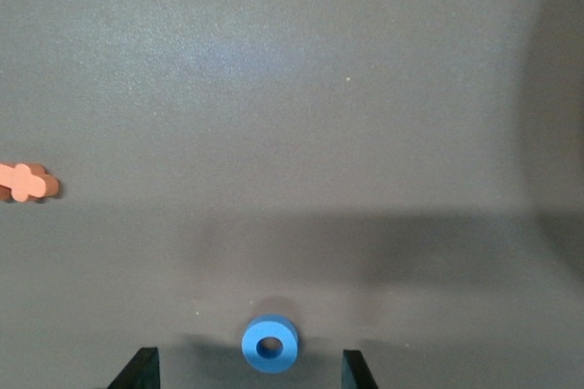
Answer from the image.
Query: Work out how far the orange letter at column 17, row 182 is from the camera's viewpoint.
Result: About 15.6 cm.
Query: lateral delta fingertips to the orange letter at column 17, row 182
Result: Left 9.9 cm.
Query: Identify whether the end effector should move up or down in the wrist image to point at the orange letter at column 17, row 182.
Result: Up.
